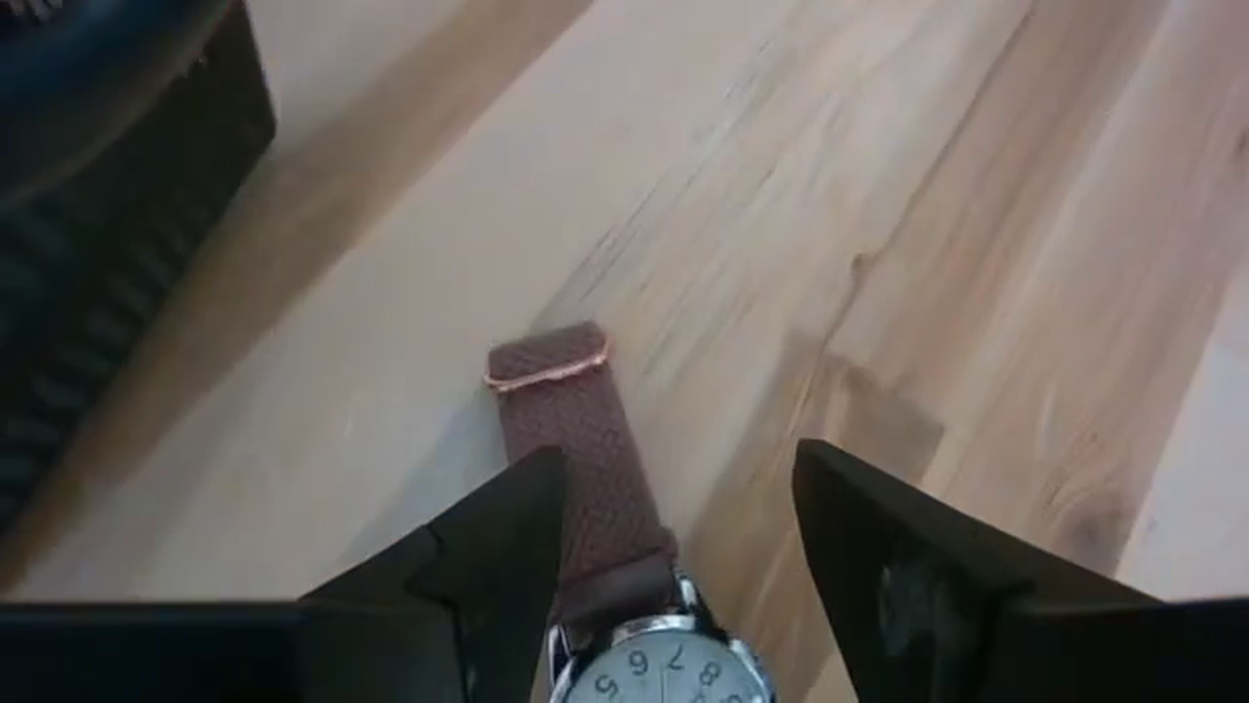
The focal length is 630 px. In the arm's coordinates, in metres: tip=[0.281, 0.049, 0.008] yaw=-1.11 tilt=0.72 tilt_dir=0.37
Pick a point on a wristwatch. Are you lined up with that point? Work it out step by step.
Wristwatch: at (596, 512)
Going straight down, the gripper lands at: (670, 487)
Offset right in the picture: about -0.016 m
Offset up in the picture: about -0.008 m
Picture right, in the arm's axes = (cos(yaw), sin(yaw)) = (cos(-1.11), sin(-1.11)) = (0.445, -0.896)
Picture up, in the arm's axes = (-sin(yaw), cos(yaw)) = (0.896, 0.445)
Move = offset right * picture right + offset up * picture up = -0.016 * (0.445, -0.896) + (-0.008) * (0.896, 0.445) = (-0.014, 0.011) m
Goal = tip + move = (0.281, 0.049) + (-0.014, 0.011) = (0.267, 0.060) m
Length of the move = sqrt((-0.014)^2 + 0.011^2) = 0.018 m
Lined up (within 0.02 m)? 0.018 < 0.02, so yes
